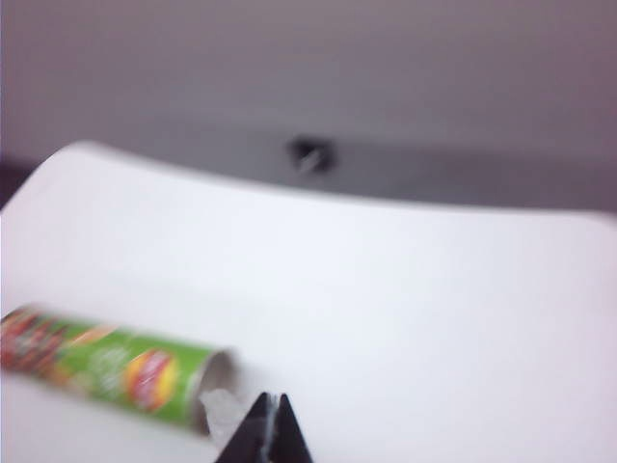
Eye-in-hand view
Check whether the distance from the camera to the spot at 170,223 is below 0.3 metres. No.
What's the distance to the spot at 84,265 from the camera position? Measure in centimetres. 49.9
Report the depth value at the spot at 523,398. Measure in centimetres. 33.0
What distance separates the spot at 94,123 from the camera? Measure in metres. 1.222
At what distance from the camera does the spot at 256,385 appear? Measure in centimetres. 38.0
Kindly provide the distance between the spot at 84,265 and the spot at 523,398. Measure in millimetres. 459
